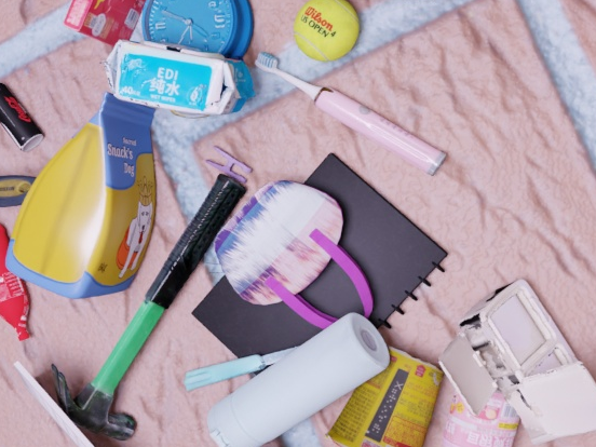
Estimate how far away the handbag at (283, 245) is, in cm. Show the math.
Opposite edges: (218, 262), (356, 263)
Actual span ≈ 14.3 cm
Apparent span = √((356 − 218)² + (263 − 262)²) = 138 px
Focal length ≈ 990 px
Distance from the camera = focal length × actual span / apparent span = 990 × 14.3 / 138 = 102.6 cm
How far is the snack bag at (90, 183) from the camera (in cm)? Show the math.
Opposite edges: (127, 102), (60, 294)
Actual span ≈ 21.6 cm
Apparent span = √((127 − 60)² + (294 − 102)²) = 203 px
Distance from the camera = focal length × actual span / apparent span = 990 × 21.6 / 203 = 105.3 cm
